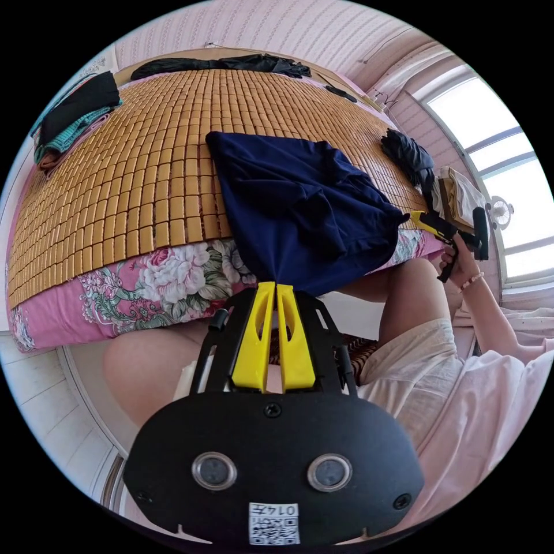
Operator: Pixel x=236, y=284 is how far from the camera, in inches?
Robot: 9.3 in
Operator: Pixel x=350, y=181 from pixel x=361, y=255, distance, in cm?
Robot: 17.4 cm
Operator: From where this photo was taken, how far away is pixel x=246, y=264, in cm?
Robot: 23.0 cm
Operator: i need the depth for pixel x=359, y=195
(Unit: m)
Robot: 0.309 m
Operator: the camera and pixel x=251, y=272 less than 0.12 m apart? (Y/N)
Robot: N
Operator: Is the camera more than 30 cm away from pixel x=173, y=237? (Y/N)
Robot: N
